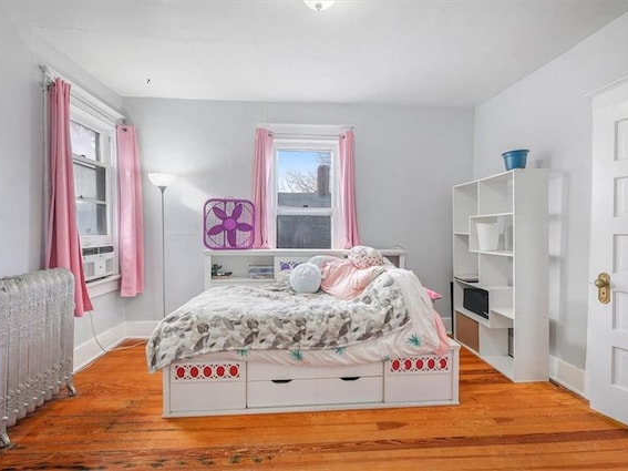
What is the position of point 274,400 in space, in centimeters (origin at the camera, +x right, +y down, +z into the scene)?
(-25, 104, 210)

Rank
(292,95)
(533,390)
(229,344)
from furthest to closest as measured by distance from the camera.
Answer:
1. (292,95)
2. (533,390)
3. (229,344)

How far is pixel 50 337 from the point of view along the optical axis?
2.09 meters

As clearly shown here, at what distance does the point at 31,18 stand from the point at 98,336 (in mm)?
2499

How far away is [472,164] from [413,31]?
6.36 feet

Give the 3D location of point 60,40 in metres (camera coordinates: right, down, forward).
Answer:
(-1.83, -1.41, 2.39)

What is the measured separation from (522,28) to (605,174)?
3.60 feet

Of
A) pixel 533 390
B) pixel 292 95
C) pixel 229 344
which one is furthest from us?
pixel 292 95

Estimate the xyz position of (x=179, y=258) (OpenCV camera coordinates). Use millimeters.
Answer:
(-1425, 247, 3519)

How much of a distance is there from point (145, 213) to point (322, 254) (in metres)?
1.91

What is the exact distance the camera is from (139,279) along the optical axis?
336 cm

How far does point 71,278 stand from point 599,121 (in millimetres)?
3570

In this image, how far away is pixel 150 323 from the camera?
11.5ft

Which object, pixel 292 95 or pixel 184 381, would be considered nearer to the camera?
pixel 184 381

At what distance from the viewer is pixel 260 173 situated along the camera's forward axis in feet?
11.3

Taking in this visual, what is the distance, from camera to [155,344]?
6.64 ft

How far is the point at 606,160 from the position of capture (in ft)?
6.65

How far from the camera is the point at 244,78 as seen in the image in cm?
297

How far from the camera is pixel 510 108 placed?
3.16m

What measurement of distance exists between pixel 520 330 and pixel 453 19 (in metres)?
2.25

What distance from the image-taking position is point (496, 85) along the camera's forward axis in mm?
3143

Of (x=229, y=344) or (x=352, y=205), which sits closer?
(x=229, y=344)

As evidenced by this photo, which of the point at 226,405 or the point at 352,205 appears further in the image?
the point at 352,205
